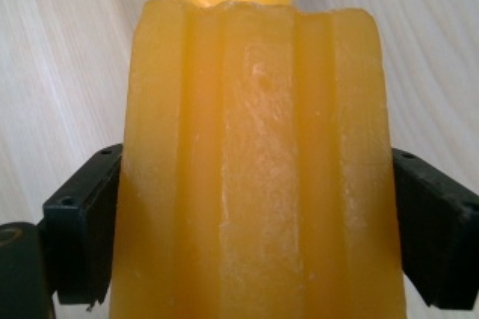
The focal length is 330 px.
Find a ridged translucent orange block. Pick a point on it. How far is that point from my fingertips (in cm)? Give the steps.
Where the fingertips would meet: at (244, 156), depth ≈ 11.2 cm
Ridged translucent orange block: at (257, 238), depth ≈ 7.2 cm
Forward = object depth − fingertip depth = 7.2 − 11.2 = -4.0 cm
Right of the fingertips ≈ 0.0 cm
Down from the fingertips ≈ 1.6 cm
Straight-line distance = √(forward² + right² + down²) = √((-4.0)² + 0.0² + 1.6²) = 4.3 cm
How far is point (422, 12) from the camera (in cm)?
19.9
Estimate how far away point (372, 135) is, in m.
0.077
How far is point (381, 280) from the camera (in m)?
0.071
